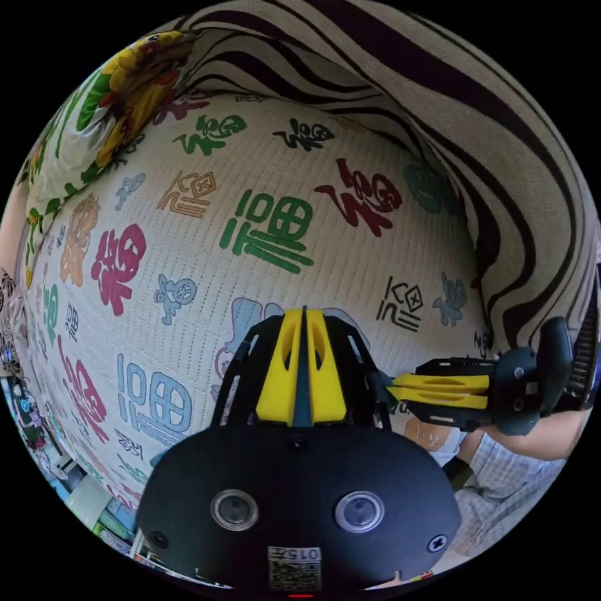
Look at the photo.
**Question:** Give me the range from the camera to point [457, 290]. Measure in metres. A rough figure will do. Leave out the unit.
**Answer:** 0.21

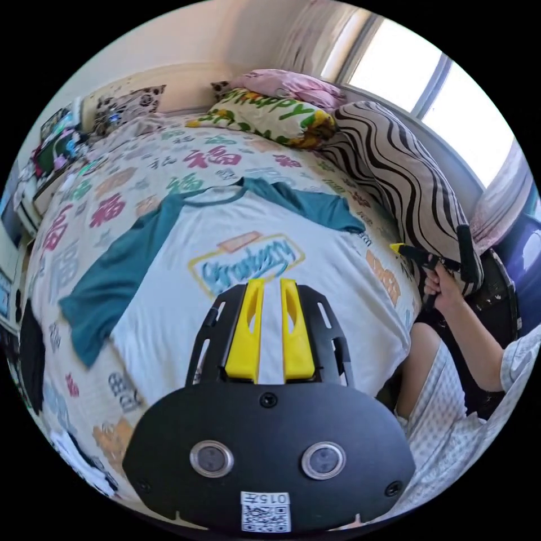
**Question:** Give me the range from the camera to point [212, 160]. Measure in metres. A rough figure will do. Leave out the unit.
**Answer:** 0.42

